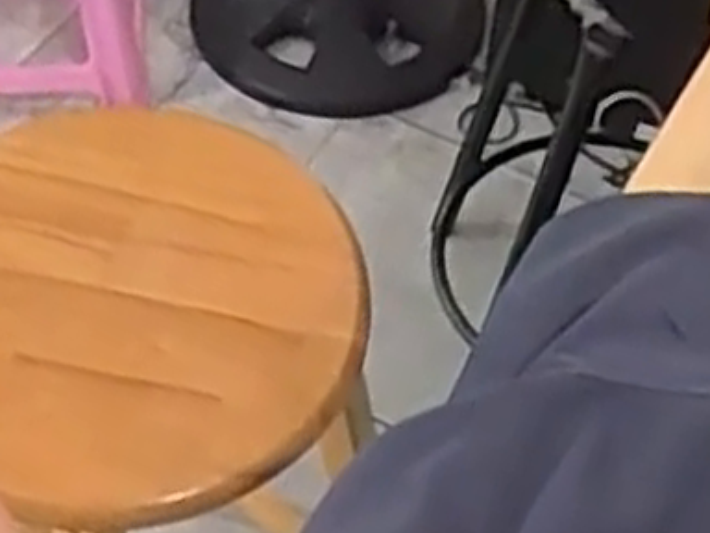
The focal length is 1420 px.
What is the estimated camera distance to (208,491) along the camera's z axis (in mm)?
732

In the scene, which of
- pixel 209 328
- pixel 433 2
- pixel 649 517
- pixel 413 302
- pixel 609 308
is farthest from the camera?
pixel 433 2

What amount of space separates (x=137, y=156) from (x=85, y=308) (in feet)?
0.367

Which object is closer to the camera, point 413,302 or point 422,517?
point 422,517

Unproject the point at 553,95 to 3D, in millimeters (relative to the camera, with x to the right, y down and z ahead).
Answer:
(244, -211, 1749)

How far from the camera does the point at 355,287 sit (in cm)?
80.1

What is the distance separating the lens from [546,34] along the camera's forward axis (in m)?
1.722

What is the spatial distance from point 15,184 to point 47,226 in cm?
3.8

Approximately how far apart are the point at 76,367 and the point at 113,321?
39 mm

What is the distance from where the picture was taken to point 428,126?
1.721m

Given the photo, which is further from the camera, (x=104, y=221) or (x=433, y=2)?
(x=433, y=2)

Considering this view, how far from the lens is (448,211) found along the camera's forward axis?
1.625m

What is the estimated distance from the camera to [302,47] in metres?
1.745

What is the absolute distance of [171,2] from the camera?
1.775 metres

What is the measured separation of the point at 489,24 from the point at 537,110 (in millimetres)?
155

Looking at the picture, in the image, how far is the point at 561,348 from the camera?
1.831 ft

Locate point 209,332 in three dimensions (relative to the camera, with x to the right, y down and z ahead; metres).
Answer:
(-0.081, 0.036, 0.784)

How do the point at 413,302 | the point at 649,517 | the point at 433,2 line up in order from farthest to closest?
1. the point at 433,2
2. the point at 413,302
3. the point at 649,517

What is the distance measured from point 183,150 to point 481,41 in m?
0.985

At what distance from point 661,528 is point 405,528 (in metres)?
0.092

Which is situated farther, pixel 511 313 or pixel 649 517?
pixel 511 313

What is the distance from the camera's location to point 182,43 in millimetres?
1752

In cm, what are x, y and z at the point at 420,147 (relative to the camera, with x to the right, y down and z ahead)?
(7.8, -14.3, 169.8)
